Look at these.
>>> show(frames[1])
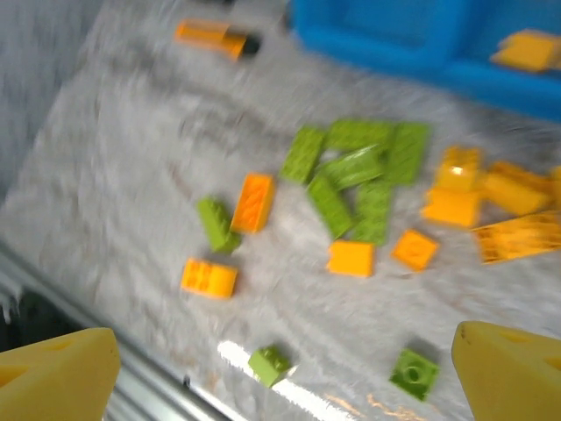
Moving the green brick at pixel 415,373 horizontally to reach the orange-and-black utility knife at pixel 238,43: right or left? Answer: left
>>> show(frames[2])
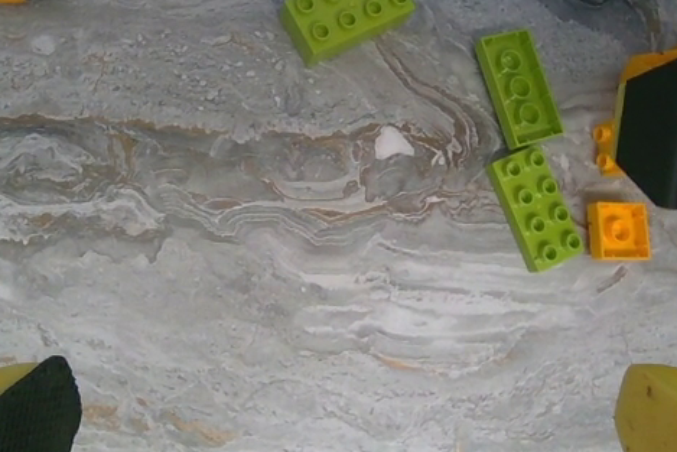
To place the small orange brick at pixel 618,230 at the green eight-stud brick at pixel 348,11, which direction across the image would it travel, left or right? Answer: left
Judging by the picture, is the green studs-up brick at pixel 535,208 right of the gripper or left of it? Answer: right
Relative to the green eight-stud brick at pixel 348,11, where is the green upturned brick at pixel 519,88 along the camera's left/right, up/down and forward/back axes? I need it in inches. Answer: 3.8 inches right, 1.3 inches down, 1.3 inches forward
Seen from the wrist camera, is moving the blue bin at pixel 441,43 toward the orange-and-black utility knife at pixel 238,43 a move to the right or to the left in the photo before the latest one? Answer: left
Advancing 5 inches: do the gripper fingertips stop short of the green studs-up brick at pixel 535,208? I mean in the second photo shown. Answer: yes
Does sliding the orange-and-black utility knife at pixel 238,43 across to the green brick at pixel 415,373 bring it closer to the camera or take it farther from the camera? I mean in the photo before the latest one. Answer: closer
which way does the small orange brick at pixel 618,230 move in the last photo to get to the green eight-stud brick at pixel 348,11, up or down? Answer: up
